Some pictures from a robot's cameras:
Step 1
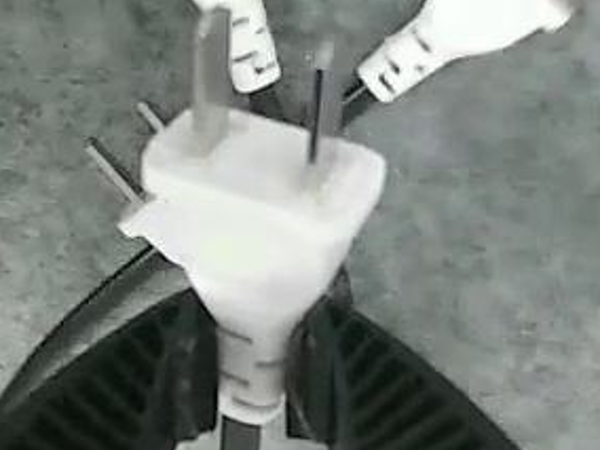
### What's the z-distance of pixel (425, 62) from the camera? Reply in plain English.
0.184 meters or so.

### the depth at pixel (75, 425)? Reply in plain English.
The depth is 0.102 meters.

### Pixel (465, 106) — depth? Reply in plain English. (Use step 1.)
I'd say 0.194 meters.

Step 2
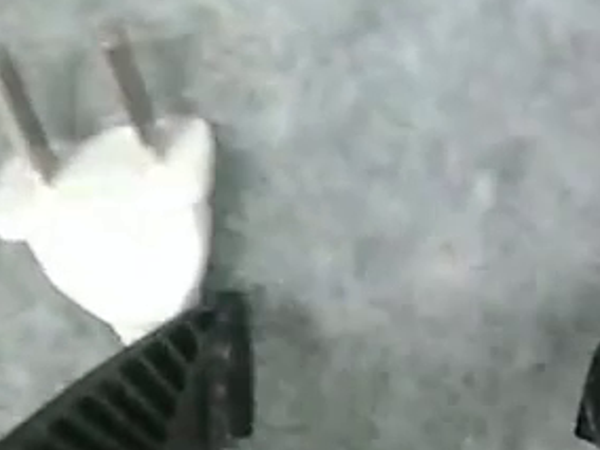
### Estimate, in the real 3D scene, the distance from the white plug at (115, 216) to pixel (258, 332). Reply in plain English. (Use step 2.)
My estimate is 0.025 meters.

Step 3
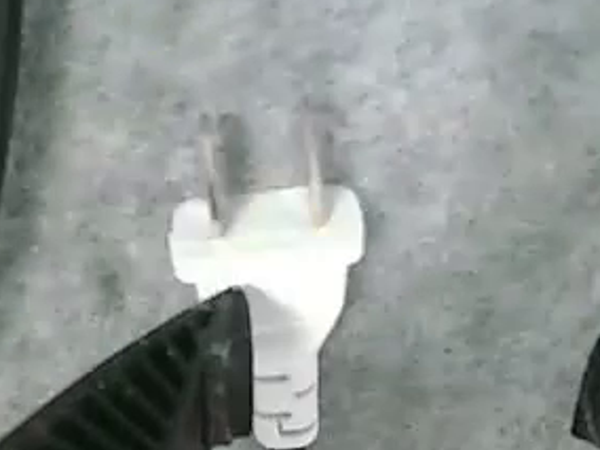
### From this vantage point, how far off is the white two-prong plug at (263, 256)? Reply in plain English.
Somewhere near 0.126 meters.

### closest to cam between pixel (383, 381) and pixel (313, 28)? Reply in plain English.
Pixel (313, 28) sits closer.

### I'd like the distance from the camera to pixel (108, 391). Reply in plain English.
0.106 meters or so.

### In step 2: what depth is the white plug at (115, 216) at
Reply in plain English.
I'd say 0.113 meters.

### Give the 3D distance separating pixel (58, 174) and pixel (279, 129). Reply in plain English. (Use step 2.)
About 0.027 meters, straight-line.

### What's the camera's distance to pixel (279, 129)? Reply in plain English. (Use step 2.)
About 0.112 meters from the camera.

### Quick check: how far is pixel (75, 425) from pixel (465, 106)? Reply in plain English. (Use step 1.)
Around 0.118 meters.

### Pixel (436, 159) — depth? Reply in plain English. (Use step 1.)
Roughly 0.200 meters from the viewpoint.

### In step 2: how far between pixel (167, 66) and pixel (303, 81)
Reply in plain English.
They're about 0.015 meters apart.

